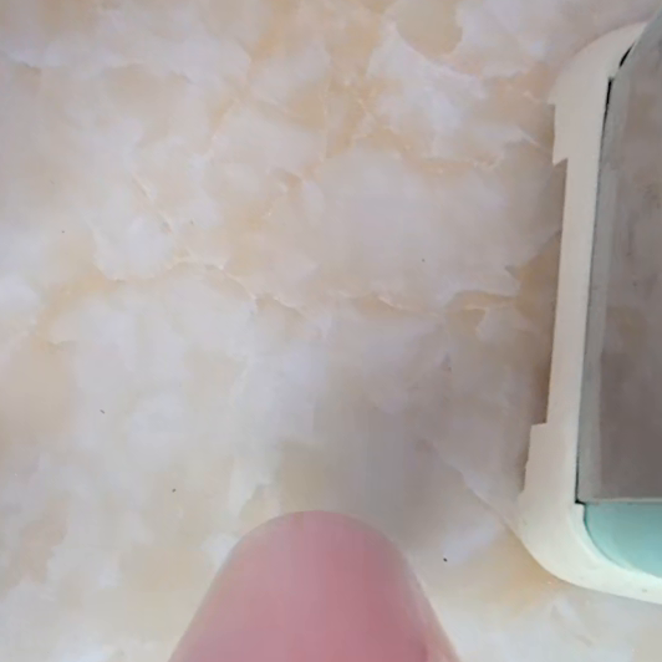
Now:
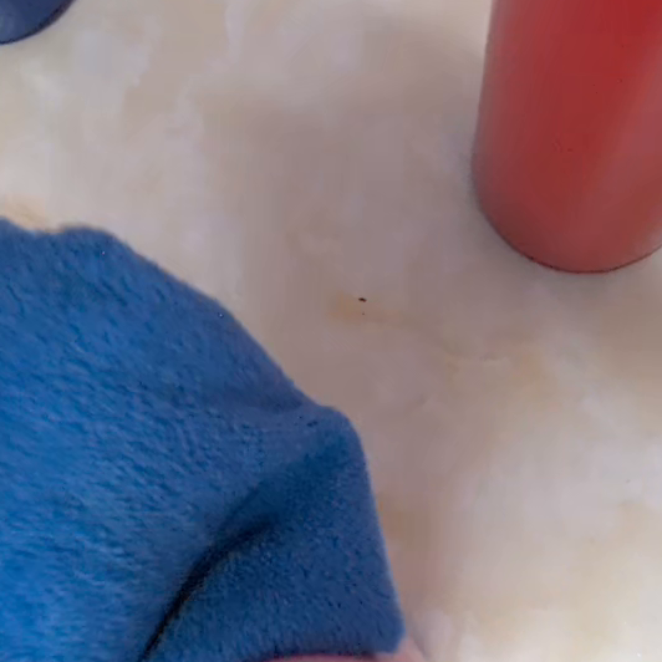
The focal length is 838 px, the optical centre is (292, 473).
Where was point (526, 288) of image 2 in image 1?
out of view
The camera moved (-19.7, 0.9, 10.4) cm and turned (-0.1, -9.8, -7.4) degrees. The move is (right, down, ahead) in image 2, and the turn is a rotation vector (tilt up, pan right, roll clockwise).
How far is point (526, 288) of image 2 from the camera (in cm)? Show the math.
In image 1: out of view, so can't triangulate
Depth by eye ≈ 25.7 cm
